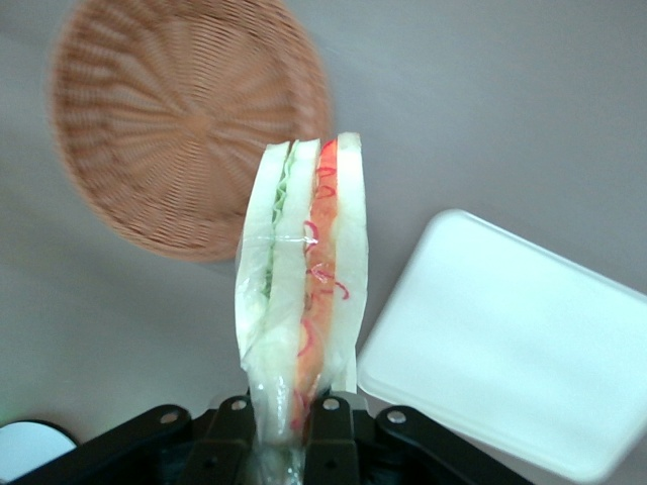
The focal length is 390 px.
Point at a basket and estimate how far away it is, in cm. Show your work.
Position in the image: (174, 91)
Opposite edges: (55, 130), (330, 130)
Span in the image = 330 − 55 = 275 px
Real span ≈ 28.8 cm
Distance from the camera = focal length × real span ÷ span in the image = 390 × 28.8 ÷ 275 = 40.8 cm
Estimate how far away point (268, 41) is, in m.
0.404
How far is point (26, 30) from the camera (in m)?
0.430
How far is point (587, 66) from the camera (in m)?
0.410
